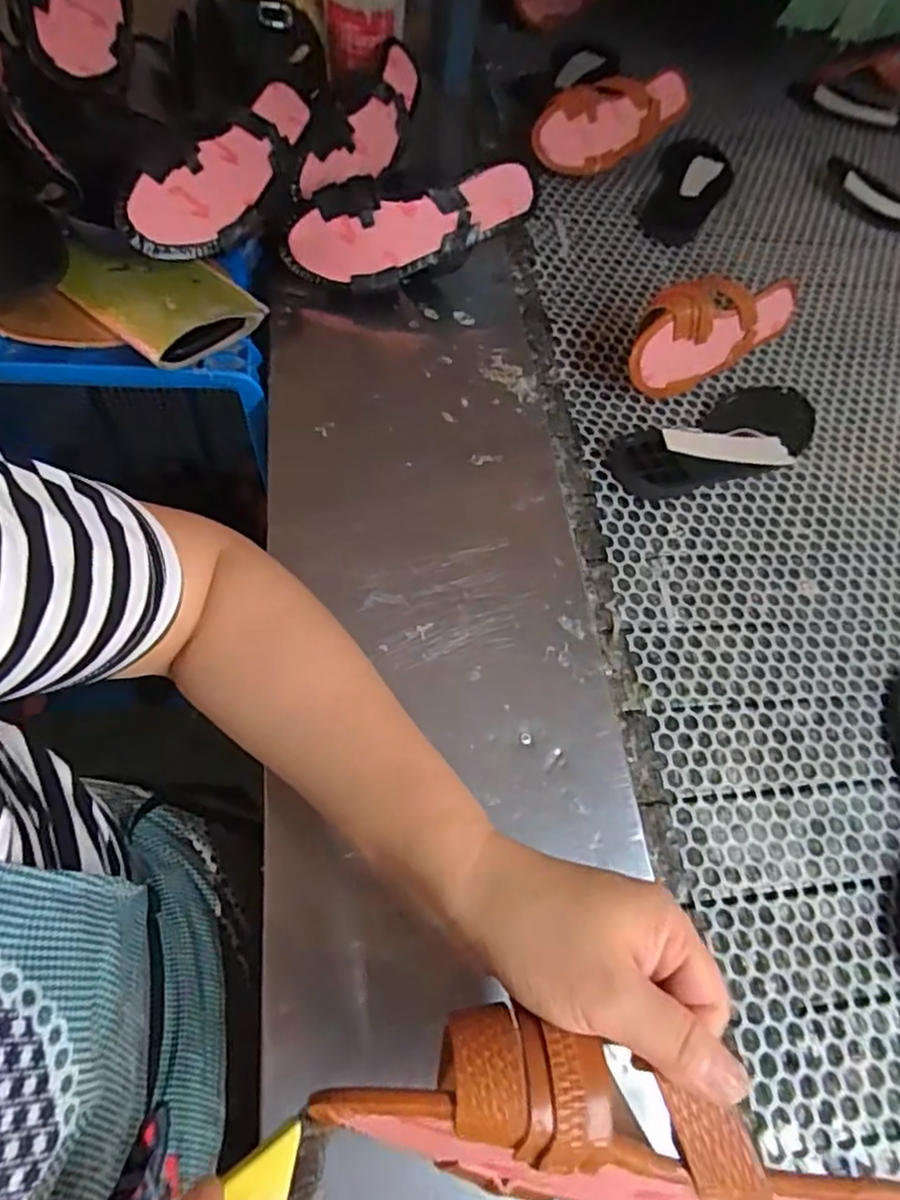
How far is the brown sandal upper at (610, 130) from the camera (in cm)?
79.7
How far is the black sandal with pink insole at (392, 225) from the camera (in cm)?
60.8
